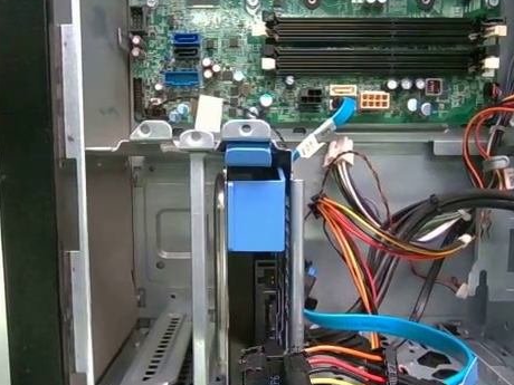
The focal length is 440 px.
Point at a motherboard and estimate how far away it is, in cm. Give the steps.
Position in the image: (273, 23)
Endpoints: (127, 27), (504, 27)
Size in the image = 504 − 127 = 377 px
True size ≈ 24.2 cm
Distance from the camera = focal length × true size / size in the image = 440 × 24.2 / 377 = 28.2 cm
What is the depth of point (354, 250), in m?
0.255
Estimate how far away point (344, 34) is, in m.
0.290
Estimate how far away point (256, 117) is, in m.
0.301
